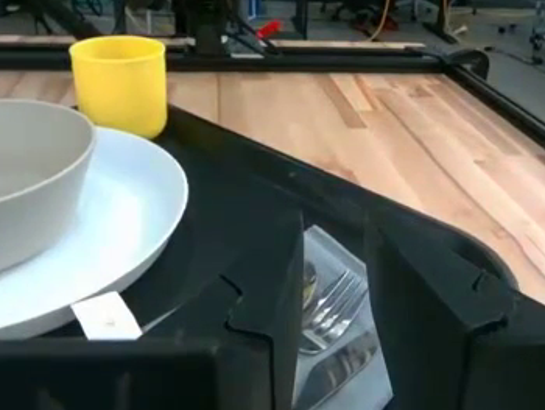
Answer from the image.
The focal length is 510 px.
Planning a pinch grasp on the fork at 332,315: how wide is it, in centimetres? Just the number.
2.3

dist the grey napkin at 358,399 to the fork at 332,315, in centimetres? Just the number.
5.9

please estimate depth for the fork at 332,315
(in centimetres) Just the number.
29.9

